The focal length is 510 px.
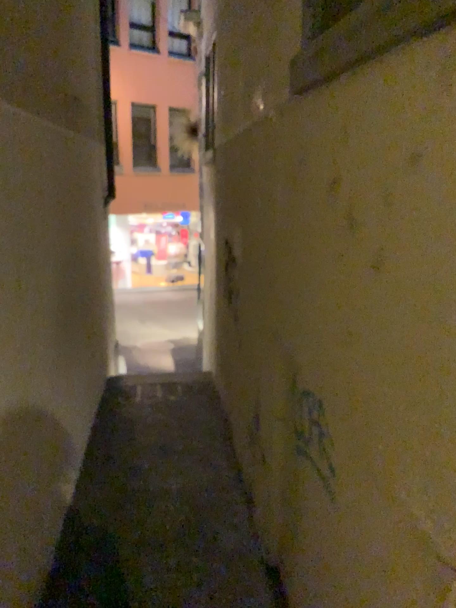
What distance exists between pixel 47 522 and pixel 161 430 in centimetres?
187

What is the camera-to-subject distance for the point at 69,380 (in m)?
3.82

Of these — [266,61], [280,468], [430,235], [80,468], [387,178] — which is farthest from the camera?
[80,468]

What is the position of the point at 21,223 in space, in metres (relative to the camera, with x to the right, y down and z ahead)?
(-1.06, -0.38, 2.64)

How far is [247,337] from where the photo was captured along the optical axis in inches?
136

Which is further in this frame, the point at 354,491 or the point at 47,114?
the point at 47,114

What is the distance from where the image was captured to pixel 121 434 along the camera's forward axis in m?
4.76

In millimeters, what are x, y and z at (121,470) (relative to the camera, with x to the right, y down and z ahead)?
(-848, 1385, 4105)

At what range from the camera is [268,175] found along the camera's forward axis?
2633 mm

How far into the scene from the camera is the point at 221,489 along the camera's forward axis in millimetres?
3830

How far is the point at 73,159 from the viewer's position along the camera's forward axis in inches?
166

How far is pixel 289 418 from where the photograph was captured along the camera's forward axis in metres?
2.51

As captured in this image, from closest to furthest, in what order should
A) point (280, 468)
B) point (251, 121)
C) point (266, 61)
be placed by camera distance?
point (266, 61) → point (280, 468) → point (251, 121)

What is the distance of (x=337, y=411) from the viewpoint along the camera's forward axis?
5.81ft

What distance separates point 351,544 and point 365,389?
67 centimetres

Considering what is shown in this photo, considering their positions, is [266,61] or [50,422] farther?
[50,422]

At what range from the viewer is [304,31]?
192 centimetres

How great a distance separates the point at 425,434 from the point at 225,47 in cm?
355

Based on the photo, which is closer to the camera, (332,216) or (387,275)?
(387,275)

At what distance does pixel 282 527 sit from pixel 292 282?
1408 millimetres

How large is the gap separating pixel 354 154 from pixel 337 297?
46cm

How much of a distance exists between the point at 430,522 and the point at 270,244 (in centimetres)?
170

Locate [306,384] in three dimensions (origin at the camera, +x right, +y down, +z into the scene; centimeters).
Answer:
(33, 37, 214)
